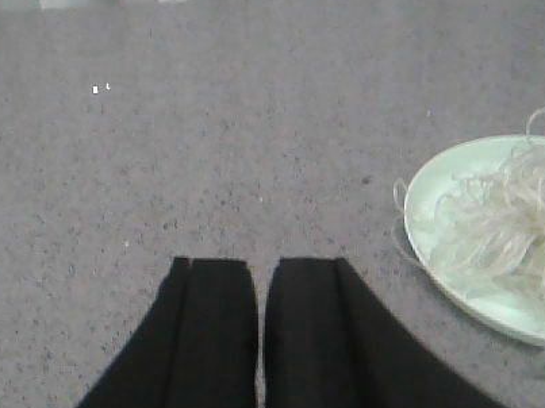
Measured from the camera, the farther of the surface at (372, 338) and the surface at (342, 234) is the surface at (342, 234).
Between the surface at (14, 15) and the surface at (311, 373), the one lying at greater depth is the surface at (14, 15).
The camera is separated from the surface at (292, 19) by 69.1 centimeters.
